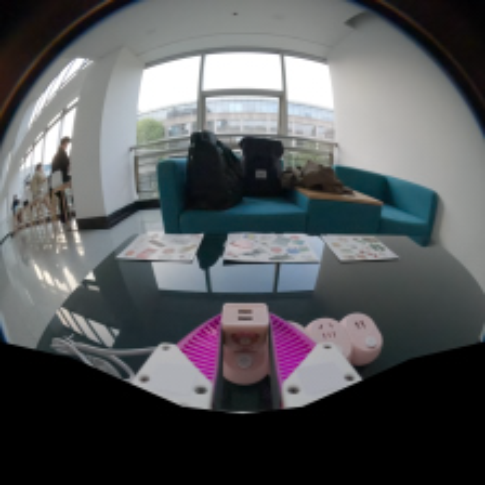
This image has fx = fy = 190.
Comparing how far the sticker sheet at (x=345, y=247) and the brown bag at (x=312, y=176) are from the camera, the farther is the brown bag.
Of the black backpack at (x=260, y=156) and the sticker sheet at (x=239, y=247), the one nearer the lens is the sticker sheet.
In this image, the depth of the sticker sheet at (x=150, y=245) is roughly 0.47 m.
